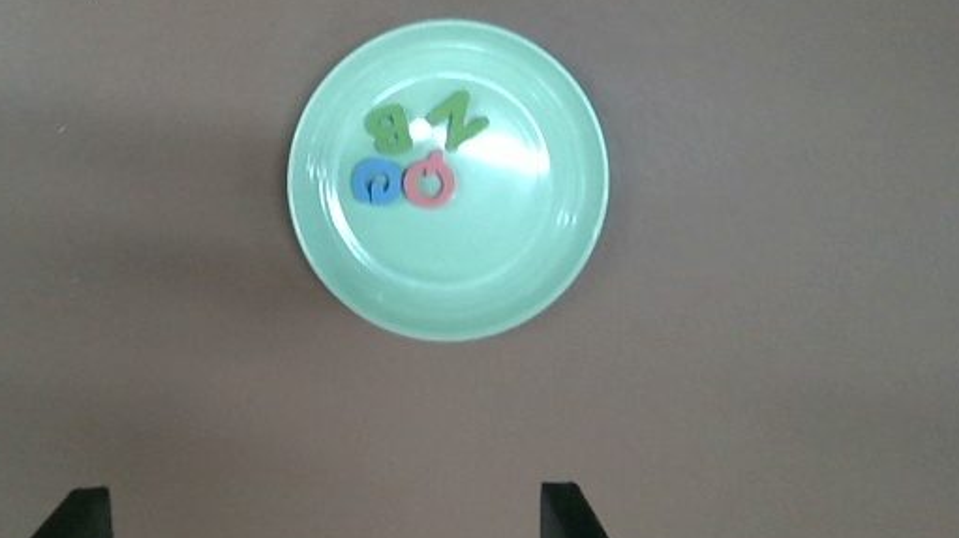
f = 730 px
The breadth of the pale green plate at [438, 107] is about 19.7cm.
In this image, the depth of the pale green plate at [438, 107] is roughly 46.0cm.
